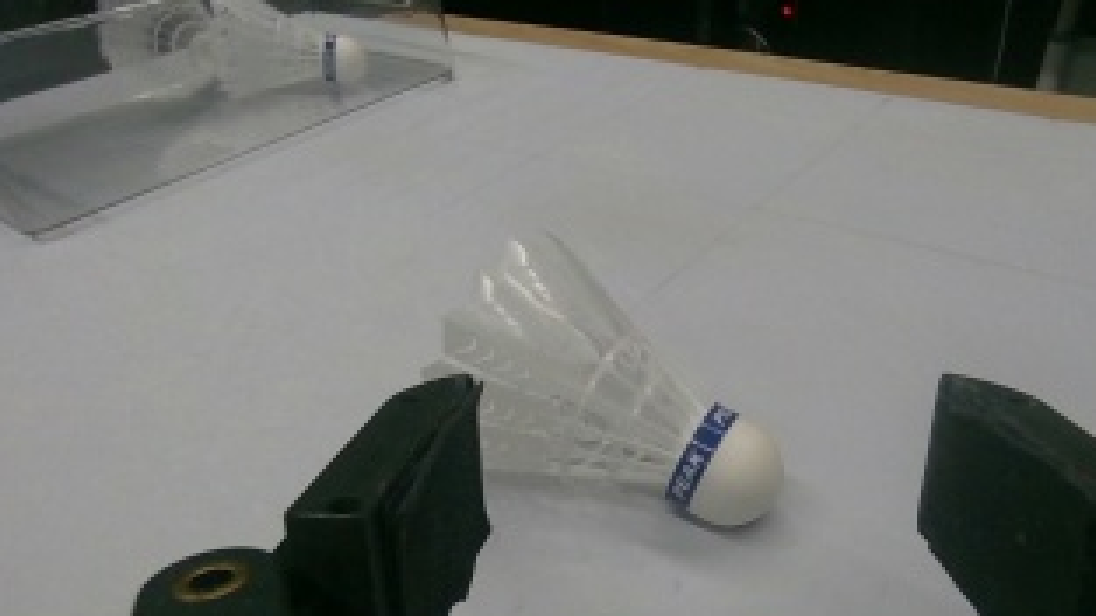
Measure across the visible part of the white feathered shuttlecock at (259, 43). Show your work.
Actual size ≈ 12.2 cm
Edge pixels: (99, 43), (358, 43)
Size in the image = 358 - 99 = 259 px
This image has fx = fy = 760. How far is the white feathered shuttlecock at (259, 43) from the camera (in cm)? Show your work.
Depth = focal length · actual size / size in the image = 760 · 12.2 / 259 = 35.8 cm
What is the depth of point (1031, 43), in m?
1.402
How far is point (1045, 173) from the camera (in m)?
0.316
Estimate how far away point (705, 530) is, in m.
0.181
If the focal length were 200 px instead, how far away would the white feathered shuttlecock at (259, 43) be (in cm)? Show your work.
Depth = focal length · actual size / size in the image = 200 · 12.2 / 259 = 9.4 cm
